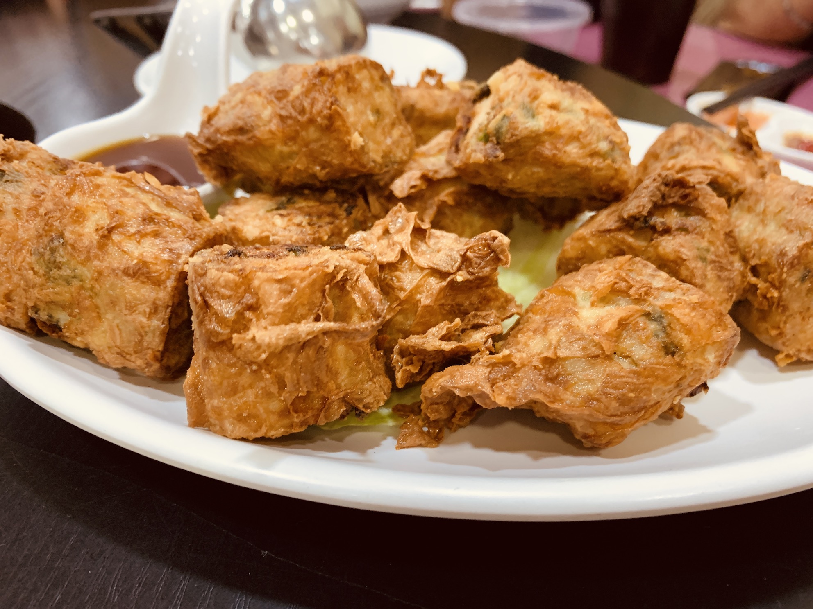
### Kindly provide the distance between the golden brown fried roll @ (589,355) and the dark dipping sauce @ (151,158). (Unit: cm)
15.0 cm

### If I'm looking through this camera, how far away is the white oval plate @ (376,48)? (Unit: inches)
13.8 in

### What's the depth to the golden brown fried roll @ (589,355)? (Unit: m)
0.132 m

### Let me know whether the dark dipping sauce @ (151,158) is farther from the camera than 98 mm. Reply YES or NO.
YES

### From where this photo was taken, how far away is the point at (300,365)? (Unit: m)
0.130 m

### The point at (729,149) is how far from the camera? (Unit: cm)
17.4 cm

